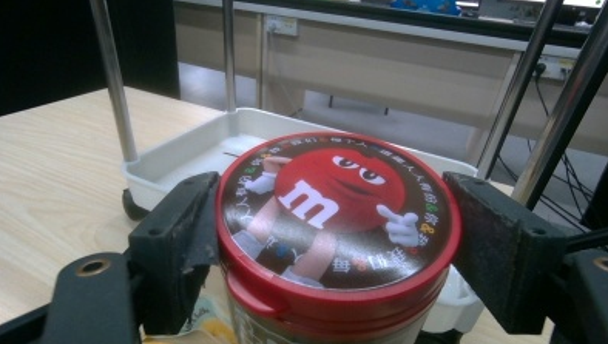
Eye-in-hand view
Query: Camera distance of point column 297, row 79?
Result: The distance from the camera to point column 297, row 79 is 1.82 meters.
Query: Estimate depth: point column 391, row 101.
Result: The photo places point column 391, row 101 at a depth of 1.61 meters.
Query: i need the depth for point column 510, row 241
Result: Point column 510, row 241 lies at roughly 0.07 meters from the camera.
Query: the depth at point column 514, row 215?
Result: Point column 514, row 215 has a depth from the camera of 0.07 meters.
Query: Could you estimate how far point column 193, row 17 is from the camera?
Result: The distance between the lens and point column 193, row 17 is 1.96 meters.
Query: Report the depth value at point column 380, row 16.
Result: The camera's distance to point column 380, row 16 comes out to 1.34 meters.
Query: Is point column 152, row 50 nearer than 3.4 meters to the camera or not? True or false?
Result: True
